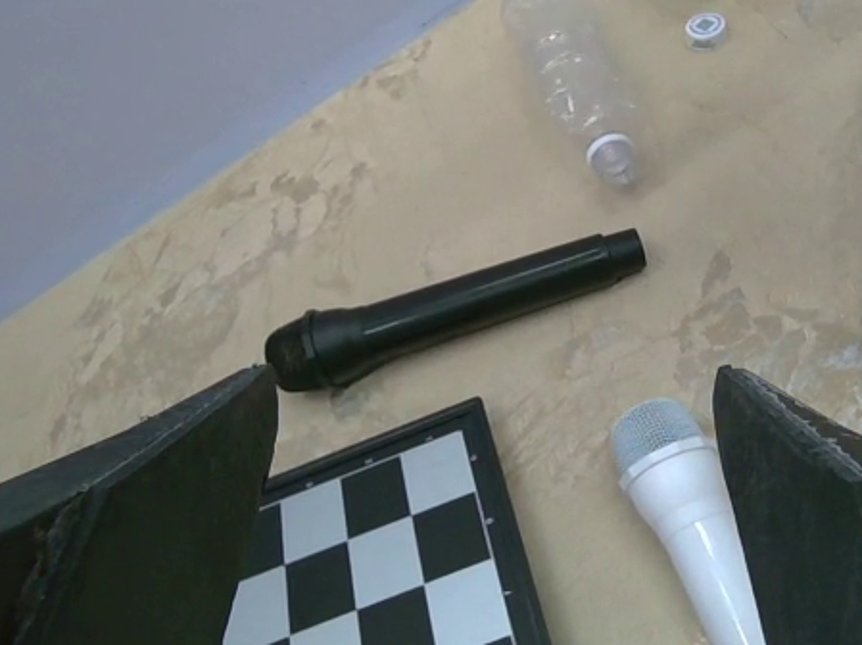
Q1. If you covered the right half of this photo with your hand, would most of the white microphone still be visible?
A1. No

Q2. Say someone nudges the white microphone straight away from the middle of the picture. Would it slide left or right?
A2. Right

